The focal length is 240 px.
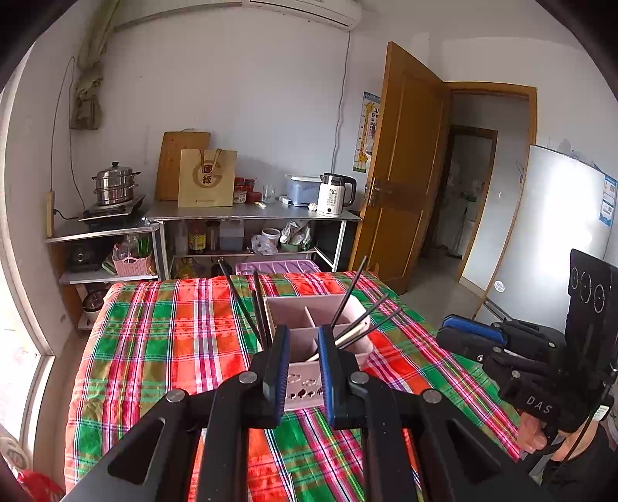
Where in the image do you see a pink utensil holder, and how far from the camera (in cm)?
(309, 340), 30.8 cm

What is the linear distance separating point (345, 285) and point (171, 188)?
4.011 feet

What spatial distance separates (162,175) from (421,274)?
2753 millimetres

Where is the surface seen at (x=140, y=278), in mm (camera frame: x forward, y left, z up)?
(1002, 850, -40)

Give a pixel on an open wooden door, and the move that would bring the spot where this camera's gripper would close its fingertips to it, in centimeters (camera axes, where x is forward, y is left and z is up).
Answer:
[402,166], offset (123.8, -63.3, 71.8)

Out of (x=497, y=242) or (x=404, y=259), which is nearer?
(x=404, y=259)

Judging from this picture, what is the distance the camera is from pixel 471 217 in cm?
319.1

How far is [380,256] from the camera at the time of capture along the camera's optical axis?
5.465 feet

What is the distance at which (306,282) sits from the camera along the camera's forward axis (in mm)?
642

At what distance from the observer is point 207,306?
0.48 metres

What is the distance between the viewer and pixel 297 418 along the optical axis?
0.29 metres

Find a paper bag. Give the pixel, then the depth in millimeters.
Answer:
(207, 178), 1116 millimeters

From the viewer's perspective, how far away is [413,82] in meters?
1.09

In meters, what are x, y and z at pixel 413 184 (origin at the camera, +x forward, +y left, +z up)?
(1.496, -0.763, 0.614)

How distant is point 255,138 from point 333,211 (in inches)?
28.13

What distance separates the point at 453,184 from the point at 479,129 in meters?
1.12

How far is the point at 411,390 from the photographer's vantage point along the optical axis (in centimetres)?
35.1

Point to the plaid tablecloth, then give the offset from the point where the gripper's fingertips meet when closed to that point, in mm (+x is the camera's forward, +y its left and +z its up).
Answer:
(162, 348), offset (222, 256, -104)

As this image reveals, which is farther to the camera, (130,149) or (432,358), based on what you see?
(130,149)

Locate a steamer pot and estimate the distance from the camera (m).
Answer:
(114, 184), 0.862 m

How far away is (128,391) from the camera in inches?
9.90

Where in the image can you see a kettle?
[334, 193]

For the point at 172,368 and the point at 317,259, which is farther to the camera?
the point at 317,259
